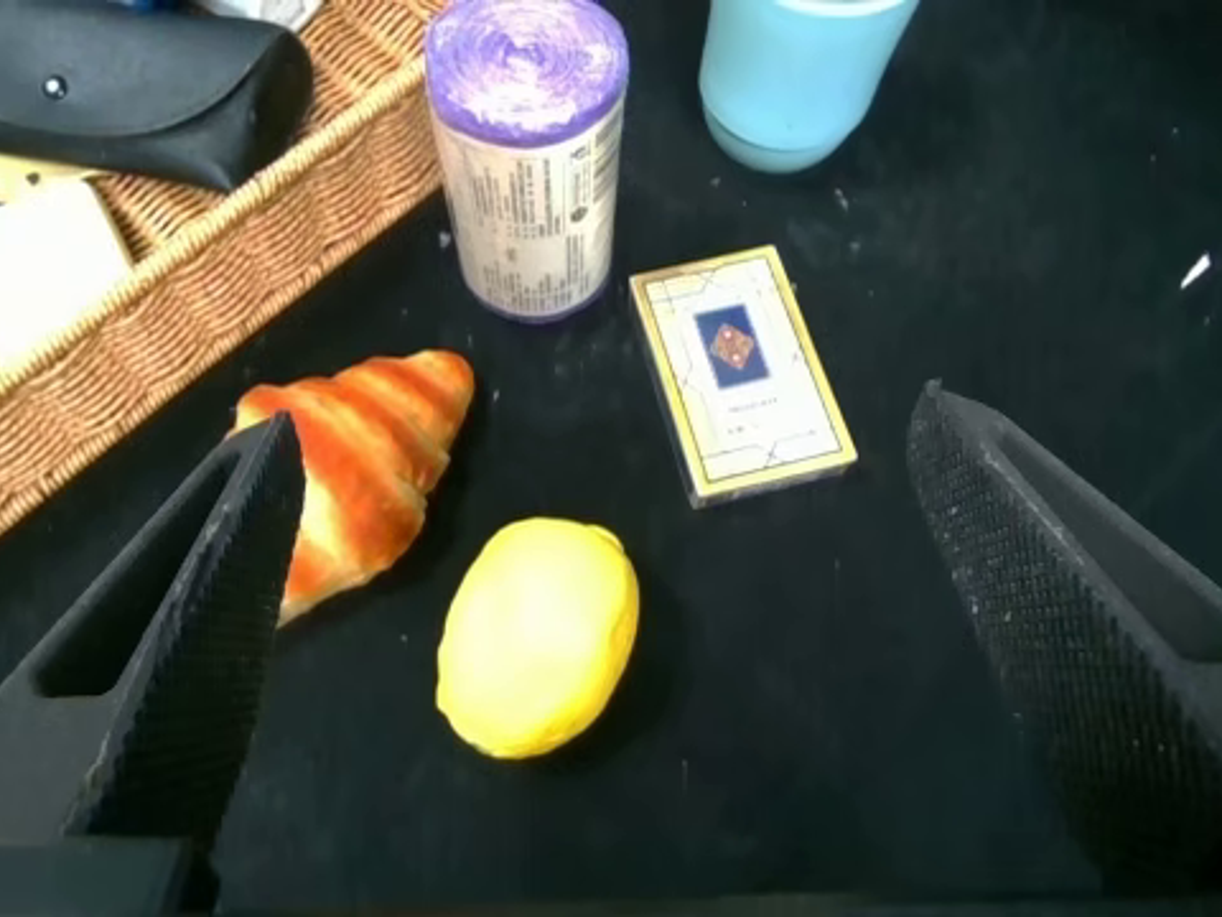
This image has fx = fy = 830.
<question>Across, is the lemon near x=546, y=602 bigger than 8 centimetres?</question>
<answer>no</answer>
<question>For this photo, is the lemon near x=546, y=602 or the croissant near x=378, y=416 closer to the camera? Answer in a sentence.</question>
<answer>Of the lemon near x=546, y=602 and the croissant near x=378, y=416, the one in front from the camera's view is the lemon.</answer>
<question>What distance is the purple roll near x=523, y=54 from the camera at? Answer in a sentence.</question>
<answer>The purple roll near x=523, y=54 has a depth from the camera of 25 centimetres.</answer>
